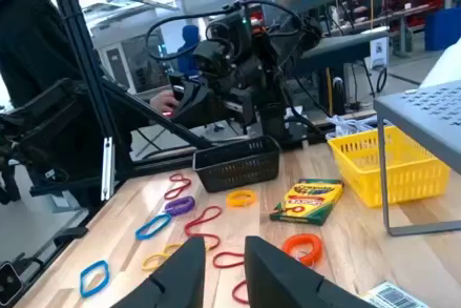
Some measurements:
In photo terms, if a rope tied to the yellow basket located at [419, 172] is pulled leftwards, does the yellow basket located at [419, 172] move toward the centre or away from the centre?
Toward the centre.

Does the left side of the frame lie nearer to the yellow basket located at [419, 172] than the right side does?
No.

